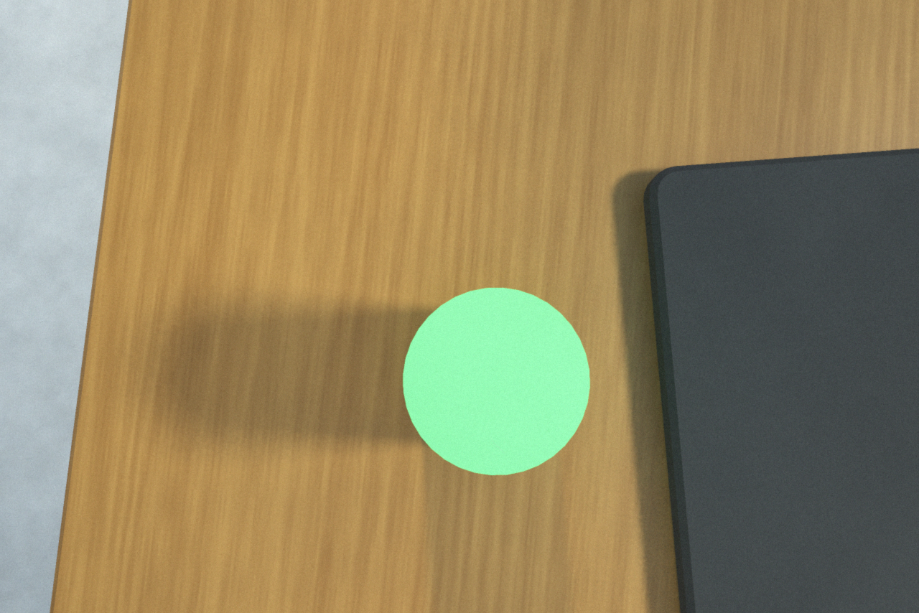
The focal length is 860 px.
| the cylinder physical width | 4 cm |
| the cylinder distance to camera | 19 cm |
